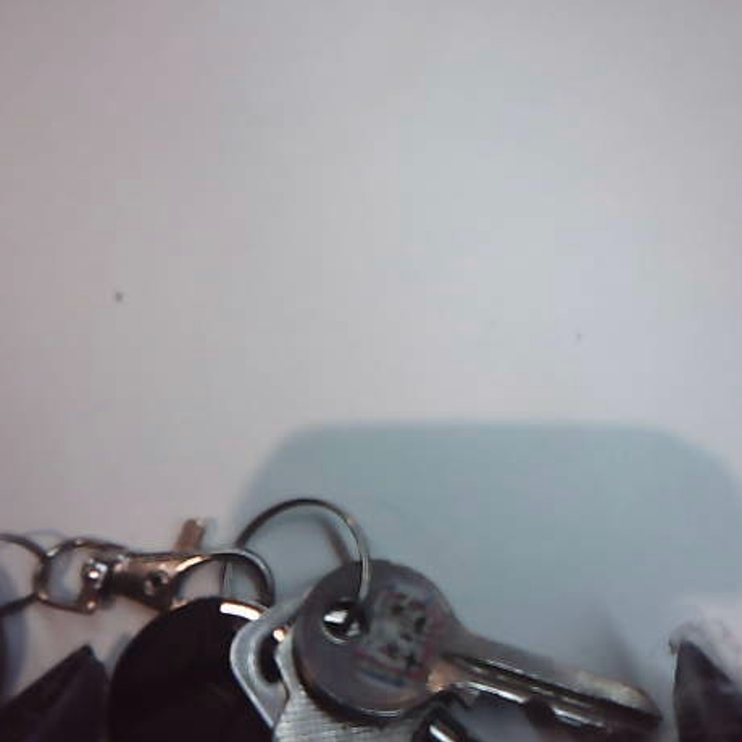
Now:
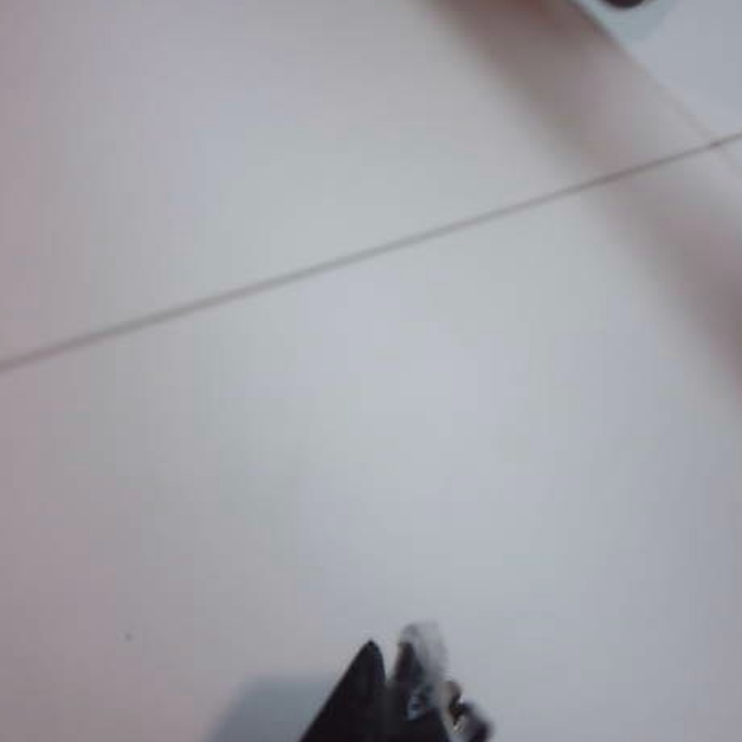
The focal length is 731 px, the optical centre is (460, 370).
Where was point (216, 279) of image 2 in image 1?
out of view
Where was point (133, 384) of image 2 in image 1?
out of view
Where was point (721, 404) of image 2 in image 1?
out of view
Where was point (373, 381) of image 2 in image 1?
out of view
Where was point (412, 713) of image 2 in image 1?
on the gripper
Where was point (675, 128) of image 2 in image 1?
out of view
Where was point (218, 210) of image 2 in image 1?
out of view
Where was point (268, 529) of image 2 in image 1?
[385, 137]
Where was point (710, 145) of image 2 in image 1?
out of view
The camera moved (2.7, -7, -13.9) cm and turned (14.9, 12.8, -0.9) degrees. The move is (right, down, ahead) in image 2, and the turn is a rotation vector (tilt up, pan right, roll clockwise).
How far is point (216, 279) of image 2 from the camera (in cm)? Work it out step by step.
Same point in image 1: out of view, so can't triangulate
Estimated depth ≈ 34.3 cm
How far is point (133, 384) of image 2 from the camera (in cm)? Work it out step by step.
Same point in image 1: out of view, so can't triangulate
Estimated depth ≈ 30.4 cm
